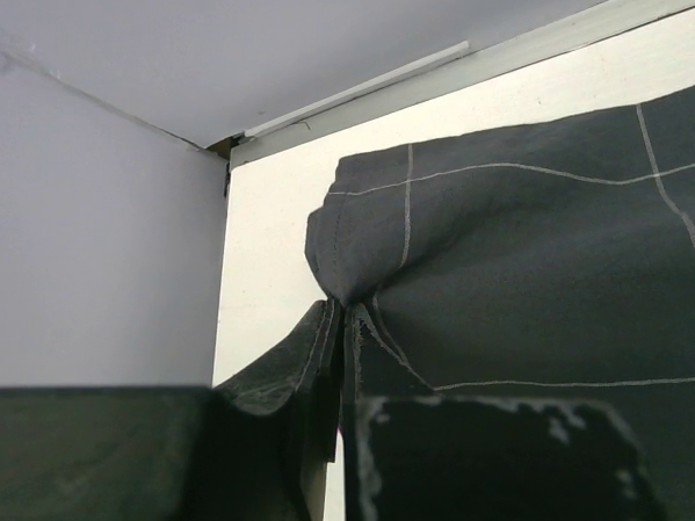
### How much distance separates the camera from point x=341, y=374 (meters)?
0.086 meters

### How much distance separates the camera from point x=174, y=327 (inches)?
12.4 inches

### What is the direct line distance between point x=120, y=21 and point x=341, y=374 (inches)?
9.0 inches

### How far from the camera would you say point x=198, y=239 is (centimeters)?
33.9 centimeters

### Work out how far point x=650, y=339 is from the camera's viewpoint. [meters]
0.146 meters

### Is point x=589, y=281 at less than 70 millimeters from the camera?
no

